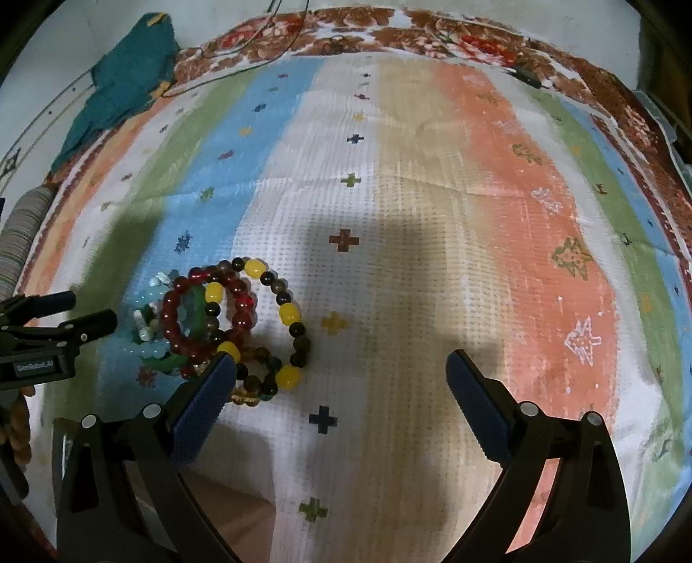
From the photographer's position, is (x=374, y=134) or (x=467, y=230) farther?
(x=374, y=134)

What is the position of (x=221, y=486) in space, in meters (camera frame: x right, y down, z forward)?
(-0.077, 0.126, 0.116)

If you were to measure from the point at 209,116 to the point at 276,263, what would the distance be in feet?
1.03

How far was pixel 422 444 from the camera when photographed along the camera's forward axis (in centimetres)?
12.2

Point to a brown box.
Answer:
(242,520)

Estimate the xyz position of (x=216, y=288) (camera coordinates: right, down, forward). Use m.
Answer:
(-0.080, 0.003, 0.151)

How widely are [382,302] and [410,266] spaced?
0.102ft

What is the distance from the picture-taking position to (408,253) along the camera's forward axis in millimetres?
175

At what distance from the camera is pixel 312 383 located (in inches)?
5.64

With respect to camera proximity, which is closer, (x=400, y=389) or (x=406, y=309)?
(x=400, y=389)

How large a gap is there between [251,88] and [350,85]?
0.17m

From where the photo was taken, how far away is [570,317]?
14.5 cm

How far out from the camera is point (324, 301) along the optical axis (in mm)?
164

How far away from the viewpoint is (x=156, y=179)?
25.2 centimetres

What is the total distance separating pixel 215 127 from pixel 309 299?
11.81 inches

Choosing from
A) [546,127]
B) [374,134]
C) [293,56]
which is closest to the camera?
[374,134]

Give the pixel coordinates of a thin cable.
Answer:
(239, 72)

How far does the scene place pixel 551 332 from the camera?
0.468 feet

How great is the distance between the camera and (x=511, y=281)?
16.0cm
